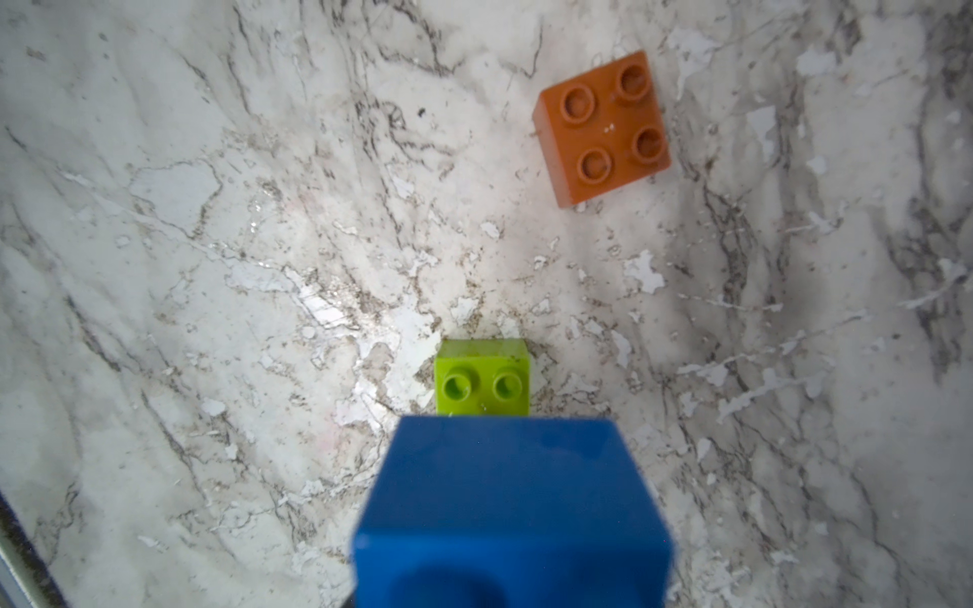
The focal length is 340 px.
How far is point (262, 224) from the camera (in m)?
0.123
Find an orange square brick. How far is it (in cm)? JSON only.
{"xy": [599, 127], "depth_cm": 10.0}
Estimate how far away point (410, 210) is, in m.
0.122
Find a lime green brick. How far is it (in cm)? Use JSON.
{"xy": [481, 368], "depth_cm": 11.1}
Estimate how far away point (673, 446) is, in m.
0.139
